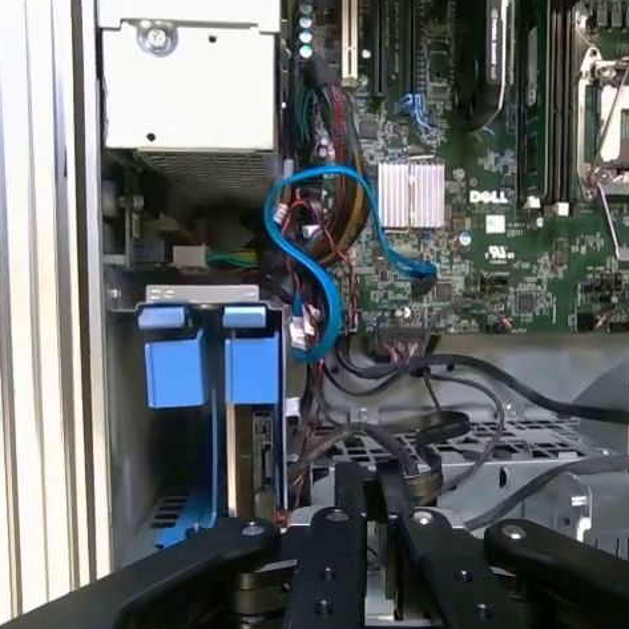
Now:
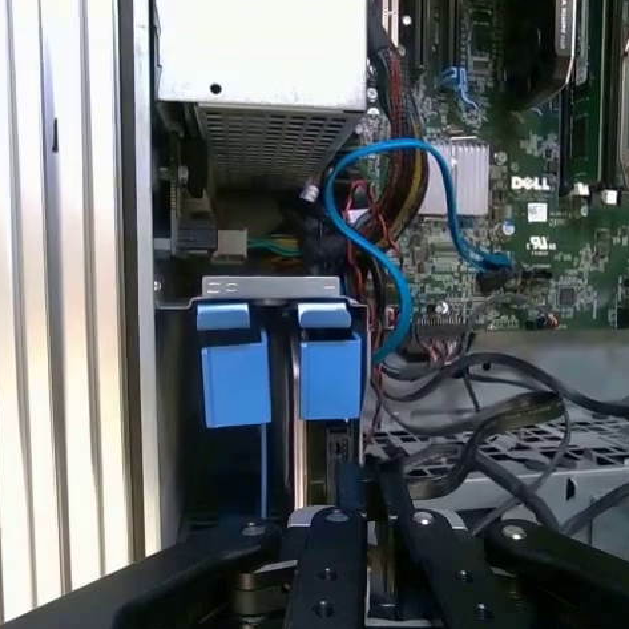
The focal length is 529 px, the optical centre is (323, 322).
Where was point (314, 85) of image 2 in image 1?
[230, 131]
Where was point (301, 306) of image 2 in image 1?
[227, 309]
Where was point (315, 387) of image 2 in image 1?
[239, 376]
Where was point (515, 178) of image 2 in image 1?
[473, 193]
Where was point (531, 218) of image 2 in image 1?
[489, 229]
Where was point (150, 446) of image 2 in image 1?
[100, 420]
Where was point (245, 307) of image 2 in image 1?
[181, 310]
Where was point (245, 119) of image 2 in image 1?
[180, 158]
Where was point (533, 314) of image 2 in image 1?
[492, 318]
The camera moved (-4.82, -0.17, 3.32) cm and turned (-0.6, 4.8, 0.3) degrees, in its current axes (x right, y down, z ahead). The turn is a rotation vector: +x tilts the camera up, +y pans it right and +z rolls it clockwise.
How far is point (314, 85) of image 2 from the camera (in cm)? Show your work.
Match in image 1: (230, 131)
Lens distortion: small
With the camera's turn undone = (230, 131) rotated by (0.6, -4.8, -0.3) degrees = (182, 122)
Parallax in x = 182 - 314 = -132 px
Pixels from centre = 182 - 323 = -141 px
Depth = (focal length × move right - pixels from centre × move ahead) / parallax = (529 × (-4.82) - (-141) × 3.32) / (-132) = (-2549.78 - (-468.12)) / (-132) = -2081.66 / (-132) = 15.8 cm
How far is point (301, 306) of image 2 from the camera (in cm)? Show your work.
Match in image 1: (227, 309)
Lens distortion: small
With the camera's turn undone = (227, 309) rotated by (0.6, -4.8, -0.3) degrees = (180, 304)
Parallax in x = 180 - 301 = -121 px
Pixels from centre = 180 - 323 = -143 px
Depth = (focal length × move right - pixels from centre × move ahead) / parallax = (529 × (-4.82) - (-143) × 3.32) / (-121) = (-2549.78 - (-474.76)) / (-121) = -2075.02 / (-121) = 17.1 cm
